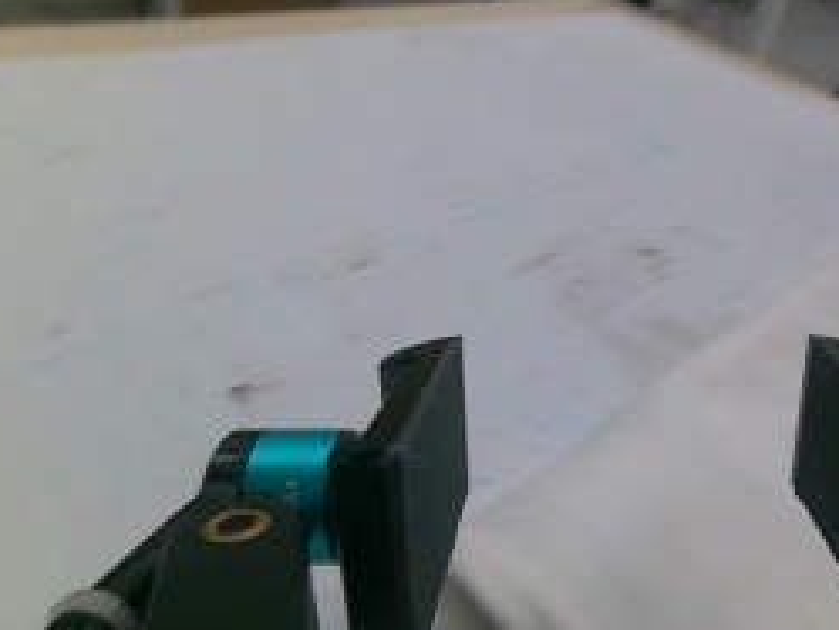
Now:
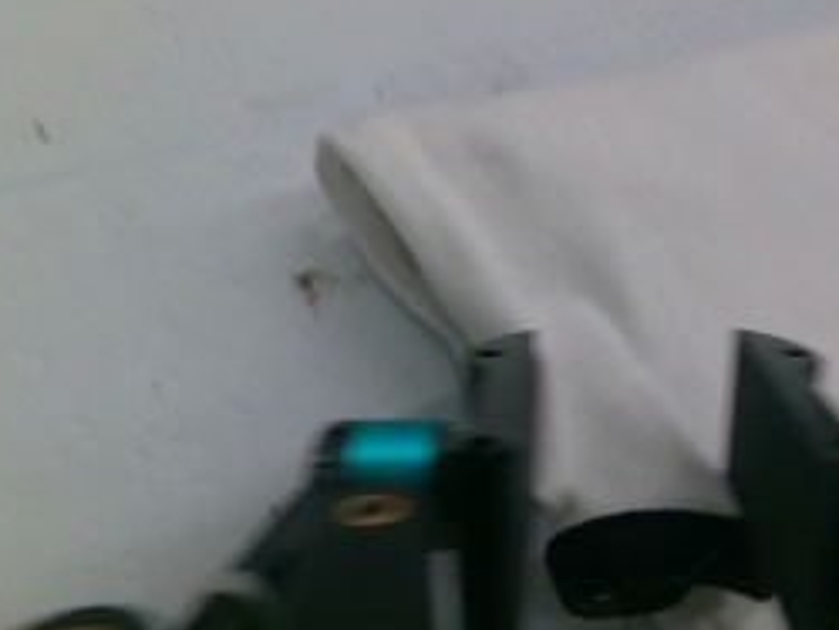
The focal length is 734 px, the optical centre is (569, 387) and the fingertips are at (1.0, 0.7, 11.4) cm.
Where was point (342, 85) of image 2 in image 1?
[251, 276]
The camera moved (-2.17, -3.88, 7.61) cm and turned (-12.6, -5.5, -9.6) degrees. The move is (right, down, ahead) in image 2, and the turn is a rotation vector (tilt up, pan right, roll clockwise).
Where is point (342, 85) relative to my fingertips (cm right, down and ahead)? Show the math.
Same point in image 1: (251, 276)
Lens distortion: small
Without the rotation = (251, 276) rotated by (12.6, 5.5, 9.6) degrees = (350, 61)
Shift in y = 61 - 85 = -24 px
Pixels from centre = 61 - 387 = -326 px
Depth = (focal length * move down - pixels from centre * move ahead) / shift = (734 * (-3.88) - (-326) * 7.61) / (-24) = (-2847.92 - (-2480.86)) / (-24) = -367.06 / (-24) = 15.3 cm
Right of the camera = (x - centre x) * depth / focal length = (342 - 569) * 15.3 / 734 = -4.7 cm
Down from the camera = (y - centre y) * depth / focal length = (85 - 387) * 15.3 / 734 = -6.3 cm
From the fingertips = (right, down, depth) - fingertips = (-4.7, -6.3, 15.3) - (1.0, 0.7, 11.4) = (-5.7, -7.0, 3.9) cm
Between the fingers? no
